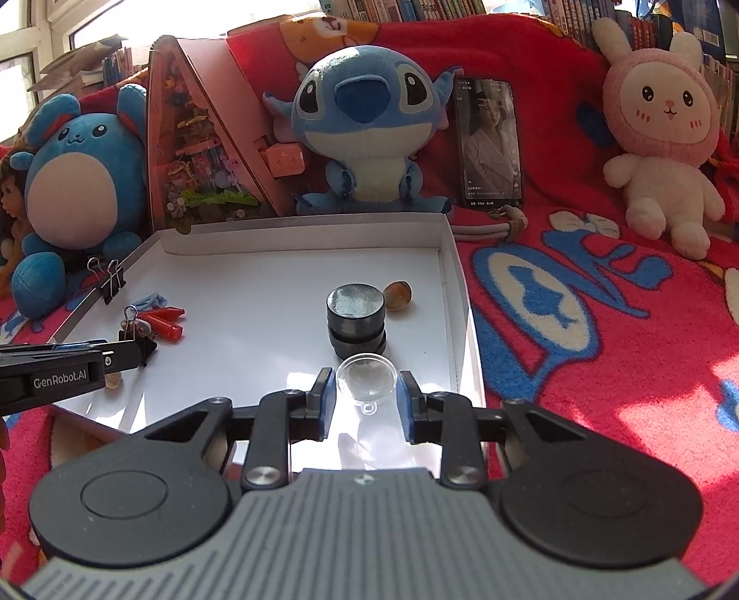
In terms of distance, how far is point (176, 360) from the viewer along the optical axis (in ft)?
0.689

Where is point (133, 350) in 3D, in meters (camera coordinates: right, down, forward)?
(-0.148, 0.036, 0.183)

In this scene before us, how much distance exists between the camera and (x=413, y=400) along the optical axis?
10.0cm

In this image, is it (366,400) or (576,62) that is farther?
(576,62)

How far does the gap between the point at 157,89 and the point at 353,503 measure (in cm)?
38.7

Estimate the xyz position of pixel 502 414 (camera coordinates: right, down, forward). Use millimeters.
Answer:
(37, 33, 85)

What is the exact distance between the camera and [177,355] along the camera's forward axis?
0.214 meters

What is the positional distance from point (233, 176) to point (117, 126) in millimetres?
187

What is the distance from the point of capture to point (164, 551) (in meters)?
0.033

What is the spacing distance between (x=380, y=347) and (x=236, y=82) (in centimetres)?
33.0

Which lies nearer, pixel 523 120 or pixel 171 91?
pixel 171 91

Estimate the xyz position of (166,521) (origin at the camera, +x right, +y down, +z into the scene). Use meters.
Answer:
(-0.032, 0.036, 0.039)

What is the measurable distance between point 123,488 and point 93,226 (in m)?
0.405

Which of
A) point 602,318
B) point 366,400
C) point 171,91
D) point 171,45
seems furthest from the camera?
point 171,91

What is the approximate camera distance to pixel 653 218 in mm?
268

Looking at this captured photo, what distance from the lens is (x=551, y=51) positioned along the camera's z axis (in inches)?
11.47

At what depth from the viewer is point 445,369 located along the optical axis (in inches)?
7.59

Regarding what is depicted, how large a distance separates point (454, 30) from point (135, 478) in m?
0.476

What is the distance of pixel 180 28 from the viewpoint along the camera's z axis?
1.555 feet

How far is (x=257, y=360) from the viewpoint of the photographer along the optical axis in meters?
0.209

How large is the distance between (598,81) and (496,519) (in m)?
0.490

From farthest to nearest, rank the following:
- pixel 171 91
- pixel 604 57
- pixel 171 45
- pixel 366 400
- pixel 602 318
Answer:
pixel 604 57 → pixel 171 91 → pixel 171 45 → pixel 602 318 → pixel 366 400
